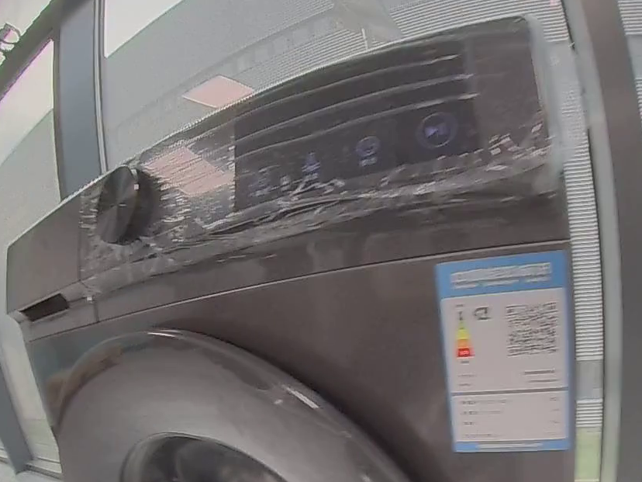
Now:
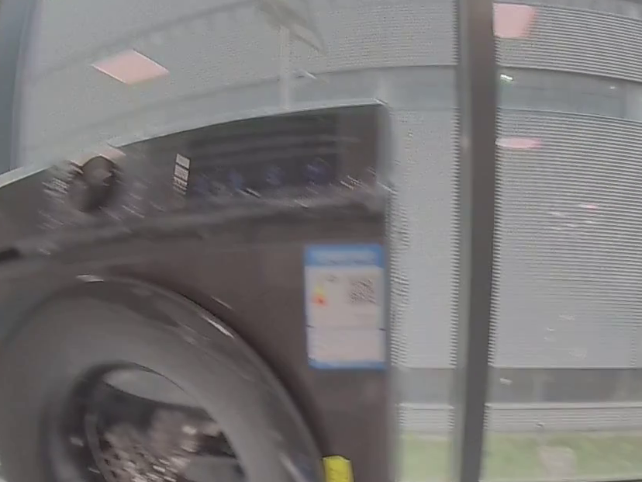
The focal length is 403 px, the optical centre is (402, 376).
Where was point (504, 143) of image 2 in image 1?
out of view
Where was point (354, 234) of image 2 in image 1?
[511, 234]
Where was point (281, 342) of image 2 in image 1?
[405, 415]
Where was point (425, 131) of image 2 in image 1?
hidden
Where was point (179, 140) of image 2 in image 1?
[222, 126]
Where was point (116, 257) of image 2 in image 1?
[167, 301]
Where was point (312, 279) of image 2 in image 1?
[450, 316]
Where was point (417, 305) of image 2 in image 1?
hidden
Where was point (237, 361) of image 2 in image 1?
[342, 440]
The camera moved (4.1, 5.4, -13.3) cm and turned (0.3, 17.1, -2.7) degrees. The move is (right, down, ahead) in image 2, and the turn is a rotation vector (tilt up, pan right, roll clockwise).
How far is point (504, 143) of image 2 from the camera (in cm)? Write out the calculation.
Match in image 1: out of view, so can't triangulate
Estimated depth ≈ 81.7 cm
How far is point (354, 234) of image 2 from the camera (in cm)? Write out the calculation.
Match in image 1: (511, 234)
Lens distortion: too large to triangulate
Estimated depth ≈ 33.1 cm
